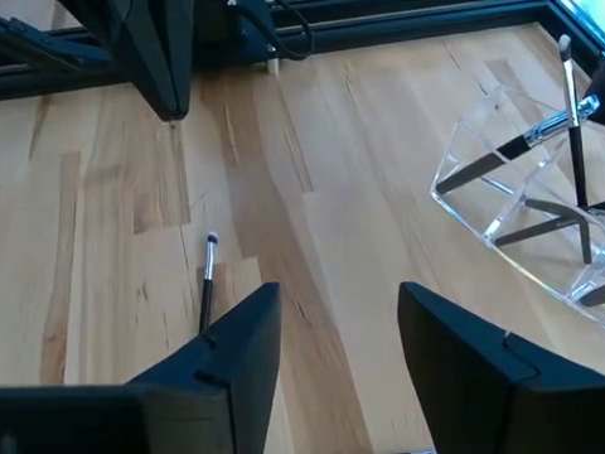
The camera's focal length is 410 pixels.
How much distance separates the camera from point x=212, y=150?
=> about 35.6 centimeters
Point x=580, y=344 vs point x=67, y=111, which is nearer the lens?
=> point x=580, y=344
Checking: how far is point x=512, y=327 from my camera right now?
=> about 27.1 centimeters
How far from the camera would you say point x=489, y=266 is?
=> about 29.5 centimeters
